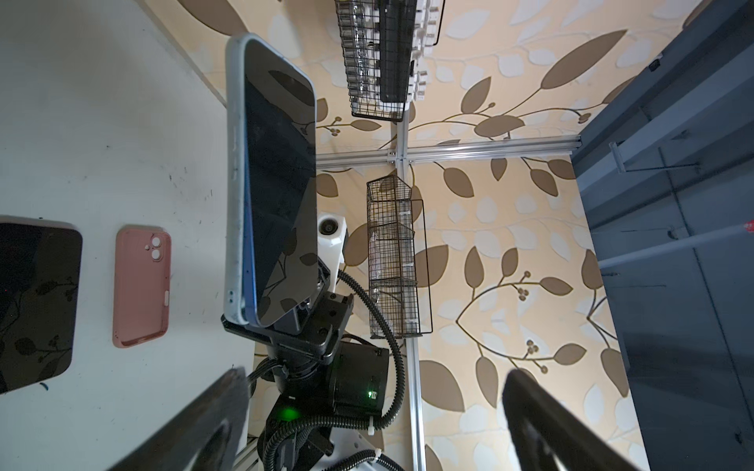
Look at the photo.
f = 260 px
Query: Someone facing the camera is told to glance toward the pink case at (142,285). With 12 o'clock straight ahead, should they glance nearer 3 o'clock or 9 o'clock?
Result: 3 o'clock
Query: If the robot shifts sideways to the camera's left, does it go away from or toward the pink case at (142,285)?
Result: Toward
